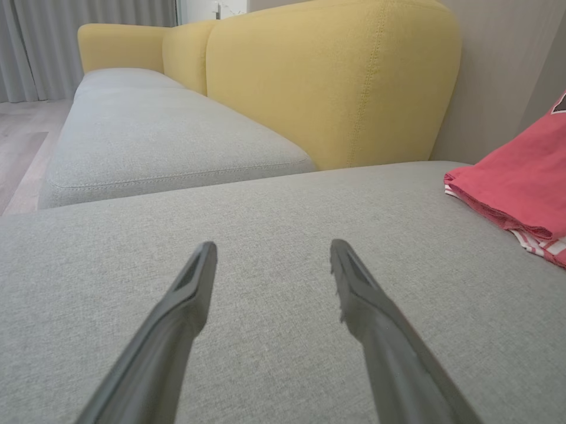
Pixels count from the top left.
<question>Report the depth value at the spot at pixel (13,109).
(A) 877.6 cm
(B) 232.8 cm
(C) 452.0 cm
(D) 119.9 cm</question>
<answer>B</answer>
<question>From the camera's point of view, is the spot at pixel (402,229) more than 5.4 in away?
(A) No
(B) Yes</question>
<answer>B</answer>
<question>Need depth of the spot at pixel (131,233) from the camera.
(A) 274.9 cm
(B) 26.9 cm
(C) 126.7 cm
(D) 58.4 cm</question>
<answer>B</answer>
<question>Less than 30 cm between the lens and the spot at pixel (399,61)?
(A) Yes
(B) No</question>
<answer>B</answer>
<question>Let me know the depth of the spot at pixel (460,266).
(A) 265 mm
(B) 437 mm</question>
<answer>A</answer>
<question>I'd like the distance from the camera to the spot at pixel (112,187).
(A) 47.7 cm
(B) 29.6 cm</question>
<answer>A</answer>
